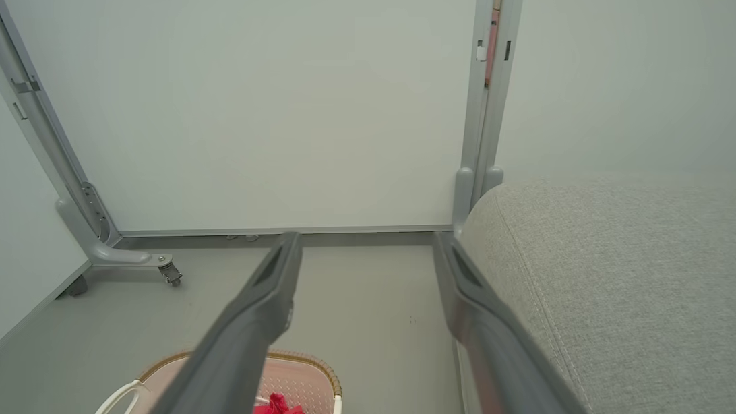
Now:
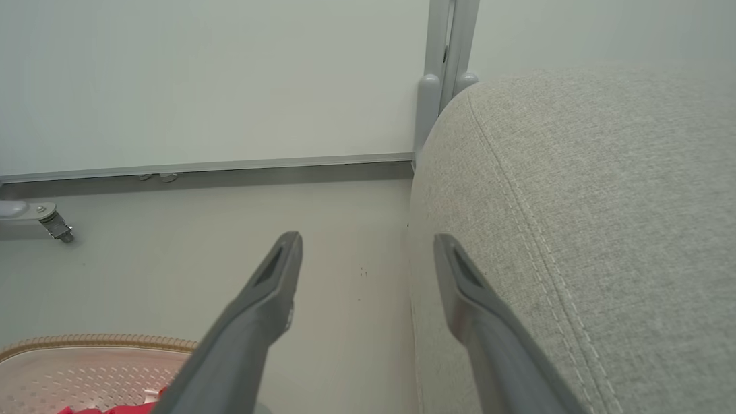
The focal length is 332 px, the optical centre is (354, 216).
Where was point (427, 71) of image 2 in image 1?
[463, 165]
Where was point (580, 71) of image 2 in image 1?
[567, 183]
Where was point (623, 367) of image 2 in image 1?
[571, 341]
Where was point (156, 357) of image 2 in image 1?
[275, 367]
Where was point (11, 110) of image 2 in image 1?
[150, 183]
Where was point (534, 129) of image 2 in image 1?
[535, 222]
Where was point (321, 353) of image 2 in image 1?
[383, 382]
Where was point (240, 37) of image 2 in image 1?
[327, 141]
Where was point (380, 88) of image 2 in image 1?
[427, 176]
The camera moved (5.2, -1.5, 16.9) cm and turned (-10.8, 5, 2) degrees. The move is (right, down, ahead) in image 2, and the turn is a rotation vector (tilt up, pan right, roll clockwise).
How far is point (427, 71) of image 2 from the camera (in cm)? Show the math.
Same point in image 1: (463, 165)
Lens distortion: small
Corrected for the turn = (463, 165) rotated by (10.8, -5, -2) degrees = (433, 97)
Shift in y = 97 - 71 = 26 px
Pixels from centre = 97 - 216 = -119 px
Depth = (focal length * move down - pixels from centre * move ahead) / shift = (332 * (-1.5) - (-119) * 16.9) / 26 = (-498 - (-2011.1)) / 26 = 1513.1 / 26 = 58.2 cm
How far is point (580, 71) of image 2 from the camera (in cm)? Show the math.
Same point in image 1: (567, 183)
Lens distortion: small
Corrected for the turn = (567, 183) rotated by (10.8, -5, -2) degrees = (533, 114)
Shift in x = 533 - 580 = -47 px
Pixels from centre = 533 - 354 = 179 px
Depth = (focal length * move right - pixels from centre * move ahead) / shift = (332 * 5.2 - 179 * 16.9) / (-47) = (1726.4 - 3025.1) / (-47) = -1298.7 / (-47) = 27.6 cm
